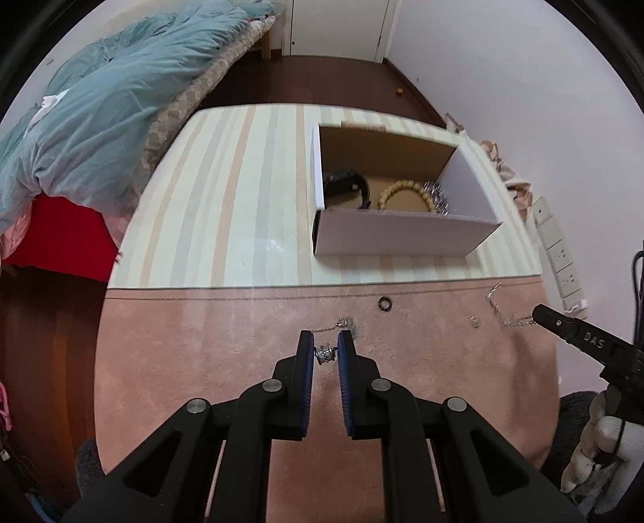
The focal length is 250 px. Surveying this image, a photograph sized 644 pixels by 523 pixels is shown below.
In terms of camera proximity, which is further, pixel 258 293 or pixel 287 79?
pixel 287 79

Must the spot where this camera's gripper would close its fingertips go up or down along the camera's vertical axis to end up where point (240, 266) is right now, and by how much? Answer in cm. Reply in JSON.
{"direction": "up", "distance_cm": 4.1}

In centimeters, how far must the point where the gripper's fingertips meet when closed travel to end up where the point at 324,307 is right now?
8.6

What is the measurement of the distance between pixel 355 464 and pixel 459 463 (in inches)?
6.48

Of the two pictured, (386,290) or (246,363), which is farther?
(386,290)

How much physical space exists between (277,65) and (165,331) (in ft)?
6.97

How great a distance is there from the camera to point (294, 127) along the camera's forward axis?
0.32 metres

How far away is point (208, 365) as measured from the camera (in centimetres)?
18.4

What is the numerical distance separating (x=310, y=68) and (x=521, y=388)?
2.12 metres

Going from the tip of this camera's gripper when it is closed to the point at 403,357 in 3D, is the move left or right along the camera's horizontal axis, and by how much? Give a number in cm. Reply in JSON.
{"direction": "right", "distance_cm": 7.1}

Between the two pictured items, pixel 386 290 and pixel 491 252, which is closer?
pixel 386 290

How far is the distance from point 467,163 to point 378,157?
107mm

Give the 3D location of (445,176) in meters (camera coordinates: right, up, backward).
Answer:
(0.158, 0.126, -0.275)

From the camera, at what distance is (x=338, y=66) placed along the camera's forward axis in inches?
58.54

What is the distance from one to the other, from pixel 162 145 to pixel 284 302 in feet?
1.39

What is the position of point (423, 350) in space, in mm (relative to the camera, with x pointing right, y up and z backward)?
(92, -72, -208)

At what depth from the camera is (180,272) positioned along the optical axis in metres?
0.21

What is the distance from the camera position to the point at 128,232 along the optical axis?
0.740 ft

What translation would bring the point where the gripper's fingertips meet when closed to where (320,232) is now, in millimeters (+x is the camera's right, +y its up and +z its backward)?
(-3, 68, -68)

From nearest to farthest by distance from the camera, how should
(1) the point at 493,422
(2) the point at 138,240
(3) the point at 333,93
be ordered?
(1) the point at 493,422, (2) the point at 138,240, (3) the point at 333,93

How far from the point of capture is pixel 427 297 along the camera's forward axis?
231 millimetres

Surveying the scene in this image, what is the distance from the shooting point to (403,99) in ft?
4.32

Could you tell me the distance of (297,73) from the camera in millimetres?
1356

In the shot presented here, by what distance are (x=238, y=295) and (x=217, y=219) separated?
0.302 ft

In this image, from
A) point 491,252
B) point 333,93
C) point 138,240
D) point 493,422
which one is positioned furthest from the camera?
point 333,93

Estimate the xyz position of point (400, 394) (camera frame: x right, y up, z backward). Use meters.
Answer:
(0.024, -0.038, -0.068)

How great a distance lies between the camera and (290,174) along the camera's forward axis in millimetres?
280
